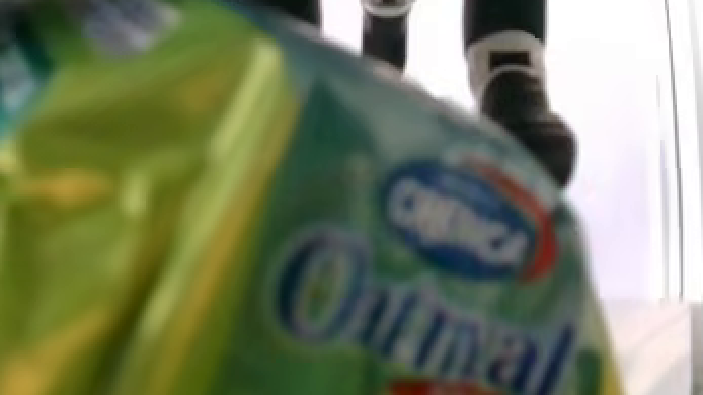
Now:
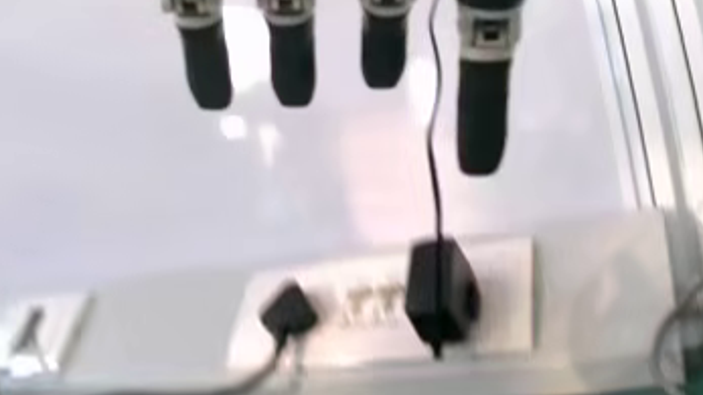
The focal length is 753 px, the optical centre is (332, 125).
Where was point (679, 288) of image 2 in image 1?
[697, 386]
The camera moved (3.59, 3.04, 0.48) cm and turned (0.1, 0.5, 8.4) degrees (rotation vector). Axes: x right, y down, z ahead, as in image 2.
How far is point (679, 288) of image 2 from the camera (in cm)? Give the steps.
Match in image 1: (697, 386)
Lens distortion: too large to triangulate
Estimated depth ≈ 41.7 cm
